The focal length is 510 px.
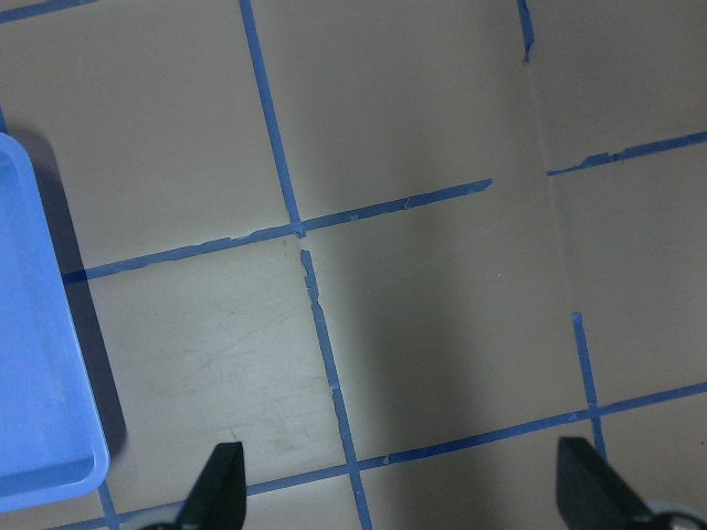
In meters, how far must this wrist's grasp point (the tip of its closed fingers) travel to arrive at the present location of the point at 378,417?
0.345

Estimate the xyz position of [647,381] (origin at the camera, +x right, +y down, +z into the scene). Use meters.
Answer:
(0.282, 0.111, 0.495)

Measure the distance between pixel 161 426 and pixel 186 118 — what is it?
0.290 meters

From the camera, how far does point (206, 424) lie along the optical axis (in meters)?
0.491

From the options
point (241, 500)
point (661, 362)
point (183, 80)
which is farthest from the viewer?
point (661, 362)

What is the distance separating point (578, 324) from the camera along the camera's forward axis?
48.8 centimetres

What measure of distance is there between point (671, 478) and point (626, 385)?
4.23 inches

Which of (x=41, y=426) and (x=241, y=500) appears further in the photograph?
(x=41, y=426)

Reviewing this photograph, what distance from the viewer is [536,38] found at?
463 mm

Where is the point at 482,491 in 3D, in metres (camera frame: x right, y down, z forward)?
(0.123, 0.221, 0.503)

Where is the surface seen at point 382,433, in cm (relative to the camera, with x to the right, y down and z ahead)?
(2.5, 16.1, 49.5)

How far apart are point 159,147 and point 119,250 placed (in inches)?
4.00

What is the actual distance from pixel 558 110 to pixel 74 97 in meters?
0.439

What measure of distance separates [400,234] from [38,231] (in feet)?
1.048

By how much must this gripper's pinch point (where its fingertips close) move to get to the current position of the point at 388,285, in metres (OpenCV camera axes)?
(0.017, -0.040, 0.321)

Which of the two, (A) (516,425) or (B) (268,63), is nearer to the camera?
(B) (268,63)

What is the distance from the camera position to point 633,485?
50.5 centimetres

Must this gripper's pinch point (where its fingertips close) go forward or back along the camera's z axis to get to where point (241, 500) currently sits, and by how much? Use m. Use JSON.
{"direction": "back", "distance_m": 0.018}

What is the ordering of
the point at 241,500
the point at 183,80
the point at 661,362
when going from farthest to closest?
the point at 661,362 → the point at 183,80 → the point at 241,500

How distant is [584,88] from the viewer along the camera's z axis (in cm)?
46.8

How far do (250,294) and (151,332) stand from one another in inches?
3.92

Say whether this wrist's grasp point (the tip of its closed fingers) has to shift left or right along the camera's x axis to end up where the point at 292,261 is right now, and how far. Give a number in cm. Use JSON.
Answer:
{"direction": "left", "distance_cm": 7.3}

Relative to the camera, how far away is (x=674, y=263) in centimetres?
48.5

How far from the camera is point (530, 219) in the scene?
1.568 ft

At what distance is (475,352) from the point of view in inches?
19.26

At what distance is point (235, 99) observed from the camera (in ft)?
1.519
